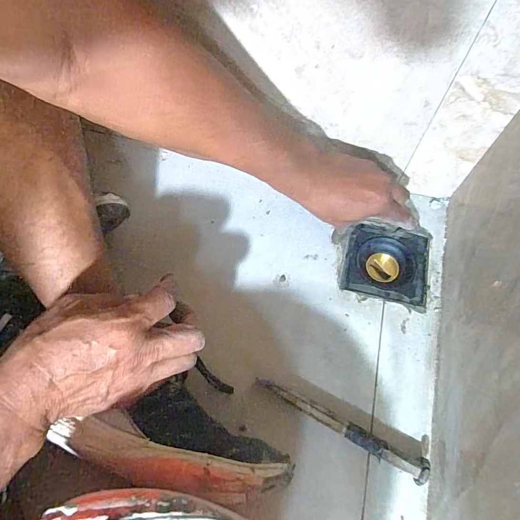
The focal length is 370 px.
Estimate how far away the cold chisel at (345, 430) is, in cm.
37.5
